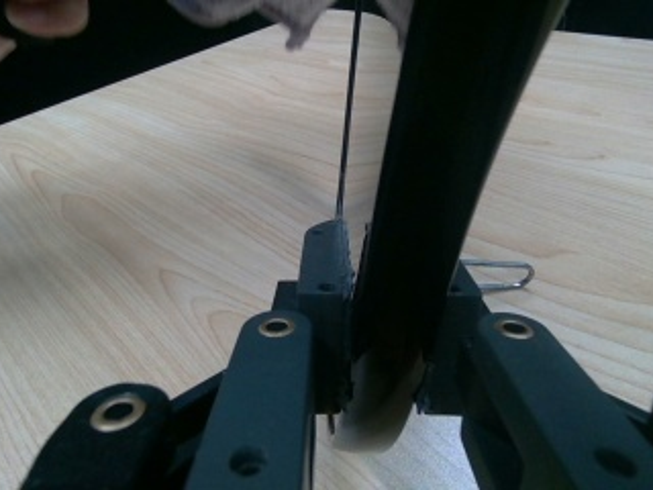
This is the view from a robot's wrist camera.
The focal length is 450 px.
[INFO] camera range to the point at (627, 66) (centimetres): 35.9
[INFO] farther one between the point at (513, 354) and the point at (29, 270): point at (29, 270)
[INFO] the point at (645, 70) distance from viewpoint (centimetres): 35.0
